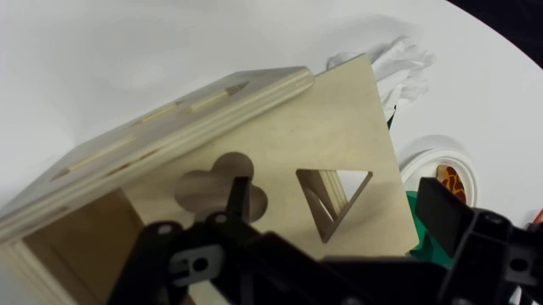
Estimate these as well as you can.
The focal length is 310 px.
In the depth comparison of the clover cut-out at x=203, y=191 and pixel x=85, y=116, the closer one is the clover cut-out at x=203, y=191.
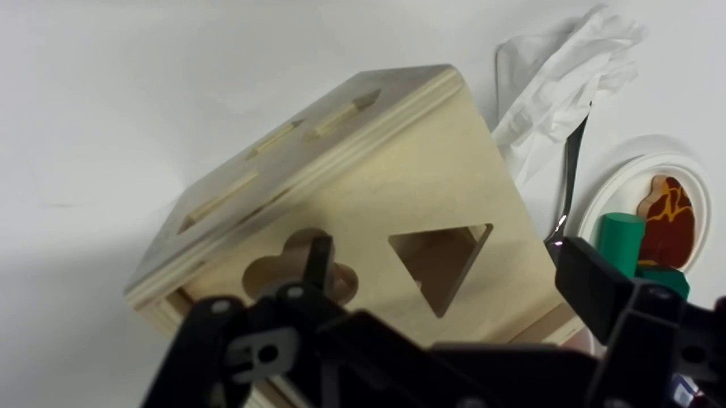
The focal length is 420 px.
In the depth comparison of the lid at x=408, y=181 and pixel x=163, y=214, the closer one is the lid at x=408, y=181.
